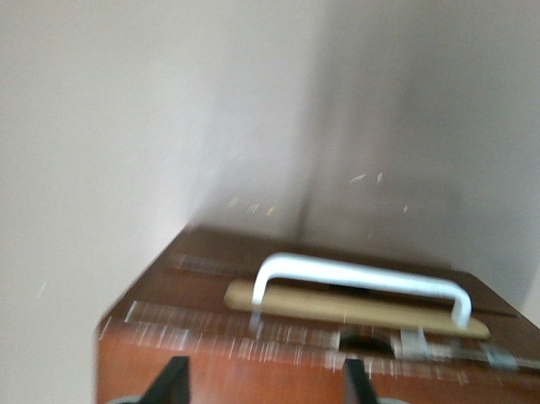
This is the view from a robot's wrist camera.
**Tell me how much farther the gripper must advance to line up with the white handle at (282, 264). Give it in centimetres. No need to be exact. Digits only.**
11

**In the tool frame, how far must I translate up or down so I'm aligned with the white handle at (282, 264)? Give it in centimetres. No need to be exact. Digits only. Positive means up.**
3

